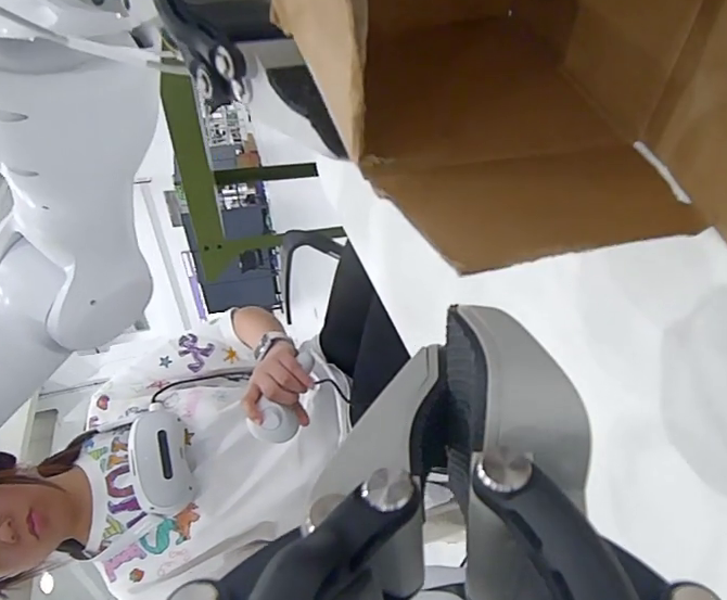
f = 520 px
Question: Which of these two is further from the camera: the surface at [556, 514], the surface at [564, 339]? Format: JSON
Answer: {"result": "surface at [564, 339]"}

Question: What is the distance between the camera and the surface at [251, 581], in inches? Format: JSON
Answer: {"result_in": 3.0}

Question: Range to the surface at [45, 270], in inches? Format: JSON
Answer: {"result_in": 17.8}

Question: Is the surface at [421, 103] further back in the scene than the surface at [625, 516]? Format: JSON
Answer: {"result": false}

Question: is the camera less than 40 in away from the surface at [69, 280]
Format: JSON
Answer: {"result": true}

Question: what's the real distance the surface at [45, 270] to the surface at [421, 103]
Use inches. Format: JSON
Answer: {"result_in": 16.0}

